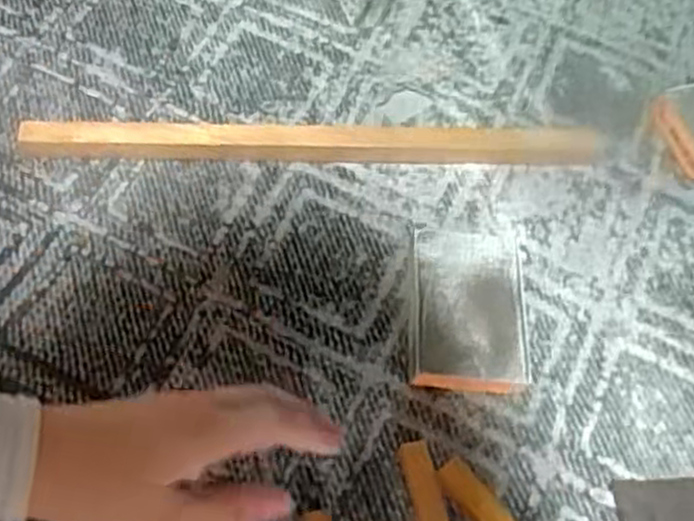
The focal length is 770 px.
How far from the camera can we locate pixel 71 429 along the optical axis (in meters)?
0.373

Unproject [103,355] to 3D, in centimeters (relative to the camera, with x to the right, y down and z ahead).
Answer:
(-15.0, 5.8, 47.2)

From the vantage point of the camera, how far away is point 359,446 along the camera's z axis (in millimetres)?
474

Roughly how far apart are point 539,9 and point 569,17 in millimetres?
26

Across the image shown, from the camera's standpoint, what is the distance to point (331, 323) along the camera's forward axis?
50.6 cm

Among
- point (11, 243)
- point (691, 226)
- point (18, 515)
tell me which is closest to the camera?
point (18, 515)

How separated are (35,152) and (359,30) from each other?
0.890ft

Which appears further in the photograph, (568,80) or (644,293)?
(568,80)

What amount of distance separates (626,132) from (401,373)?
0.876 ft

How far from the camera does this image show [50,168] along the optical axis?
0.530 meters

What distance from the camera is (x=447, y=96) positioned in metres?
0.598

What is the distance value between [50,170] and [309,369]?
0.230 m

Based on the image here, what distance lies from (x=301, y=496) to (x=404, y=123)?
10.91 inches

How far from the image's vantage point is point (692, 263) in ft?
1.832

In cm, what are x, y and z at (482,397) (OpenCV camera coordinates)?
(8.4, 8.5, 49.7)

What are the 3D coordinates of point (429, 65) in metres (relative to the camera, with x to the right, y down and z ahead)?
(0.065, -0.155, 0.609)

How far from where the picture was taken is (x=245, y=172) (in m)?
0.545

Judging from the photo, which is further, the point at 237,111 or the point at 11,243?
the point at 237,111

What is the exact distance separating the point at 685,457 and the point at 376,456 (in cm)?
19.1

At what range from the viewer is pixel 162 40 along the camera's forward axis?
58.9 cm

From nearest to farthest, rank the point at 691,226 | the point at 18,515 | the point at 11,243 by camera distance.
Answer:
the point at 18,515, the point at 11,243, the point at 691,226

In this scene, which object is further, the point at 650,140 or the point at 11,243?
the point at 650,140

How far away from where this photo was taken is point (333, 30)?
61.4 centimetres
